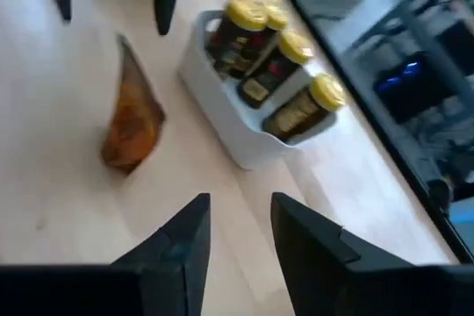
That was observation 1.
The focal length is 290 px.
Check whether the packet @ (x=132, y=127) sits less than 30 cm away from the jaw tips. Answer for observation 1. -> yes
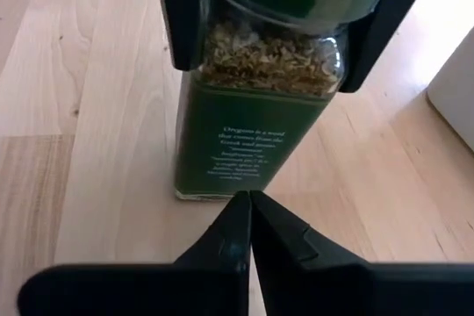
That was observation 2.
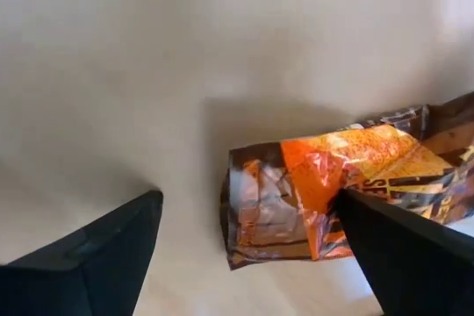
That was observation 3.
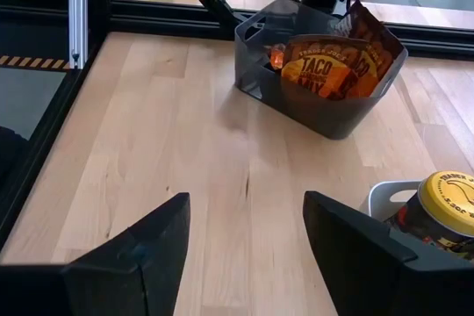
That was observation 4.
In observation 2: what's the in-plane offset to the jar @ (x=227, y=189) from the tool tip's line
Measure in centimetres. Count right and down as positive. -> -0.6, -0.1
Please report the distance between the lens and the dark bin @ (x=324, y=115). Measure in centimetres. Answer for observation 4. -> 35.4
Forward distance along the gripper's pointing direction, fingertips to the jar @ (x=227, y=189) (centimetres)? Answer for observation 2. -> 1.1
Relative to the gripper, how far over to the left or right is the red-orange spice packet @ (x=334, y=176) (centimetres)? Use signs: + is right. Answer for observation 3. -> +3.0
